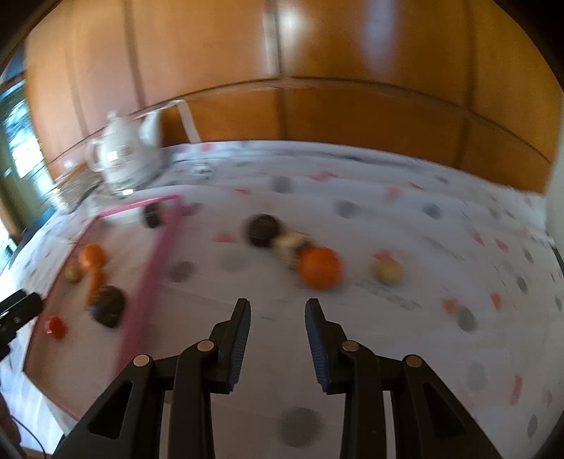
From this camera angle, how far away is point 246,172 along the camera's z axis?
363 millimetres

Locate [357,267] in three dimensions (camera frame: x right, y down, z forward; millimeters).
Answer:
(83, 22, 209)

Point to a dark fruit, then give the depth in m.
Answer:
(262, 230), 0.227 m

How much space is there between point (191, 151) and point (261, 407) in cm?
48.6

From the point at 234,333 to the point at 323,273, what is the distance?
109mm

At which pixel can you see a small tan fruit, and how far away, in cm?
(387, 270), 18.4 cm

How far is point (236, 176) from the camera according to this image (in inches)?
14.12

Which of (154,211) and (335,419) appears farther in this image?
(154,211)

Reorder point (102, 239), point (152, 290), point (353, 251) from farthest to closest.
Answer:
point (102, 239)
point (353, 251)
point (152, 290)

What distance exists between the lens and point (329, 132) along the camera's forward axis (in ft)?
1.237

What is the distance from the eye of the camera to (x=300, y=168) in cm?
35.4

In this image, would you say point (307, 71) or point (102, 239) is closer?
point (102, 239)

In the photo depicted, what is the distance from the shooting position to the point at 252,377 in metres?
0.138

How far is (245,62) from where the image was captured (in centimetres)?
30.7

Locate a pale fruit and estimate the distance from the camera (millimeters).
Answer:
[290,245], 197 millimeters

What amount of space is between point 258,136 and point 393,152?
0.284 m

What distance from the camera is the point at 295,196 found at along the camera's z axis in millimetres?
295

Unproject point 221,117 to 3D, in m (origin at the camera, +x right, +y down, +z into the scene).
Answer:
(-0.120, -0.281, 0.404)

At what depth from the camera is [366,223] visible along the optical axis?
25.1 cm

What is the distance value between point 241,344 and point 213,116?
475mm
